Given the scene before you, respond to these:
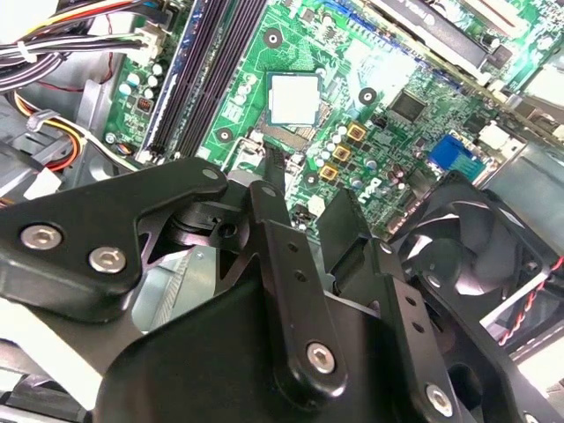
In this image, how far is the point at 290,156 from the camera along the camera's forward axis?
0.267 meters

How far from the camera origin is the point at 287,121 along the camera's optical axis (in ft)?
0.809

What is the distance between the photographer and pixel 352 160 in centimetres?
27.1

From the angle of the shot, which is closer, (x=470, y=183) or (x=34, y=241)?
(x=34, y=241)

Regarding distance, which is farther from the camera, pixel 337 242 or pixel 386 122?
pixel 386 122

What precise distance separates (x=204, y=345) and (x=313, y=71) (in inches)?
8.35

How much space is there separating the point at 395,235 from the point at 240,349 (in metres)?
0.201

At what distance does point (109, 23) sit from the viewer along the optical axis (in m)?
0.214

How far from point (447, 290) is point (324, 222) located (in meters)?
0.059

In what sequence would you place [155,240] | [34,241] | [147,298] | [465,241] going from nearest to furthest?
[34,241] < [155,240] < [465,241] < [147,298]

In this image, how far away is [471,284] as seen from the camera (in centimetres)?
17.9

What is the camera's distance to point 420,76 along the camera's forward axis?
0.775 ft

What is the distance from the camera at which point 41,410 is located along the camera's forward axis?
0.193 metres

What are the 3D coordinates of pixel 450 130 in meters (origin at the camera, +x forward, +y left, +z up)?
(0.256, -0.125, 0.058)

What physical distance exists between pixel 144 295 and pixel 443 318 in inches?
12.47

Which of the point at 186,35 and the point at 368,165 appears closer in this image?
the point at 186,35

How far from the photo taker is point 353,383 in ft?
0.226

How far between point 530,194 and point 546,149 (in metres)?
0.028

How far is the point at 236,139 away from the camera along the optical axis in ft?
0.856

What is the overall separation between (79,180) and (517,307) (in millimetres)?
315

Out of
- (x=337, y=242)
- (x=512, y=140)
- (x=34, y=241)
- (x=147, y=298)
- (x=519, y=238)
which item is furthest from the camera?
(x=147, y=298)

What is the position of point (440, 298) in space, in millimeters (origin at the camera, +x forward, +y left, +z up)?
(112, -52, -29)

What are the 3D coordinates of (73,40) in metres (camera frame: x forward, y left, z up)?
(0.176, 0.106, 0.086)
